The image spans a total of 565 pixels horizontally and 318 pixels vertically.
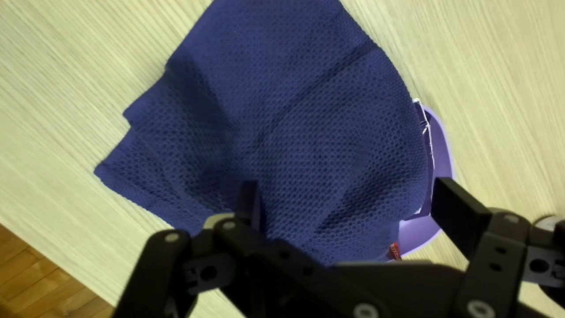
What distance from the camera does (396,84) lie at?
0.932 feet

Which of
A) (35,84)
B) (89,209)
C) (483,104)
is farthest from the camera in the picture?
(483,104)

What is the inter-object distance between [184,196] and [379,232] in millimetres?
183

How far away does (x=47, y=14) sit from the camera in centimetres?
25.3

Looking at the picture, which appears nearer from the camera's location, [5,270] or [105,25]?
[105,25]

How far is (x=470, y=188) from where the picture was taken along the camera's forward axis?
1.254ft

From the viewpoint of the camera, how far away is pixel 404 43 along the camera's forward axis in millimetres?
308

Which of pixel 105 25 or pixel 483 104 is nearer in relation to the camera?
pixel 105 25

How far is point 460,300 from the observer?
71mm

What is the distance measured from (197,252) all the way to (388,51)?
27.3 centimetres

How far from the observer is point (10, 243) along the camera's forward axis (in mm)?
1063

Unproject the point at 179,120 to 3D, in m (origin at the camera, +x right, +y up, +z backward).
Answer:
(-0.081, 0.026, -0.246)

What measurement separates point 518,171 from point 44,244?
526 mm

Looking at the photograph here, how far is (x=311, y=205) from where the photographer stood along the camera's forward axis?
11.13 inches

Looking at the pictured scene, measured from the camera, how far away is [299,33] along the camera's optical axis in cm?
28.6

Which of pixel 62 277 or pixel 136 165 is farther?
pixel 62 277

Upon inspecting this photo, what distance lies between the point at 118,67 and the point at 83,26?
3.8cm

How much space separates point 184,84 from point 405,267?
0.741 ft

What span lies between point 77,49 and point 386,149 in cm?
28.2

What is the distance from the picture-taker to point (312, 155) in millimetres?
292

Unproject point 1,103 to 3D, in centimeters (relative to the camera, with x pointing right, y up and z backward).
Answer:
(-23.8, 4.4, -27.0)

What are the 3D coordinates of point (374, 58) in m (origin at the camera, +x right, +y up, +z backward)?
(0.077, 0.084, -0.280)

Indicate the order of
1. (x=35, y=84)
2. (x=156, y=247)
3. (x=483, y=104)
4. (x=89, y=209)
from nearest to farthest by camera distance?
(x=156, y=247) < (x=35, y=84) < (x=89, y=209) < (x=483, y=104)
